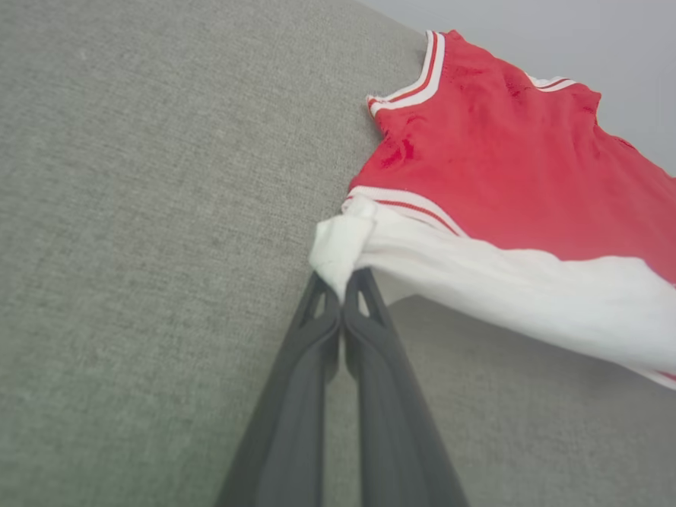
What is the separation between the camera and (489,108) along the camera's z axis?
0.246m

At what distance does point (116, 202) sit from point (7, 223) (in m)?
0.032

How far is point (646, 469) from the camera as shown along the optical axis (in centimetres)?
16.2

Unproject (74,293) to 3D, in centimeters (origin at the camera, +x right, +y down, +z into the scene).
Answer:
(-8.2, 1.2, 11.8)

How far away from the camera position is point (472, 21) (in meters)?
0.493

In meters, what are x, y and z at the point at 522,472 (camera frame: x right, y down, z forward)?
(0.070, 0.084, 0.141)

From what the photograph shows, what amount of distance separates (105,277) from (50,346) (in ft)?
0.080

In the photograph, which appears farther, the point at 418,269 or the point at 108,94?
the point at 108,94

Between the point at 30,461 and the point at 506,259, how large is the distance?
0.483 ft

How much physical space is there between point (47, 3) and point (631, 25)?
24.84 inches

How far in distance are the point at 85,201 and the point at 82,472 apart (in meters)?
0.086

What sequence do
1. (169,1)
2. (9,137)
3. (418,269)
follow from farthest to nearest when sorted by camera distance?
(169,1), (9,137), (418,269)

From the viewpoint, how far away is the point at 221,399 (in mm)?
118

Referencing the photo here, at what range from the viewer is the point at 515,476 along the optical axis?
0.460ft

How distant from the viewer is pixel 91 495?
10.0cm

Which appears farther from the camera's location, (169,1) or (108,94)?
(169,1)

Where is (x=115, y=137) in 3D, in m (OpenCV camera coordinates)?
(-0.089, -0.047, 0.151)

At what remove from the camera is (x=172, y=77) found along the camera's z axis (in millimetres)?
179

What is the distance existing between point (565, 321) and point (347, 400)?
79 millimetres

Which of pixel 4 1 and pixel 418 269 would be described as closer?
pixel 418 269

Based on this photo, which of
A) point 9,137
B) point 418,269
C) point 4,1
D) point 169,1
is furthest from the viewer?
point 169,1

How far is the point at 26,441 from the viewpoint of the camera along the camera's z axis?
10.1 cm

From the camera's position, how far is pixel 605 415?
0.544 ft
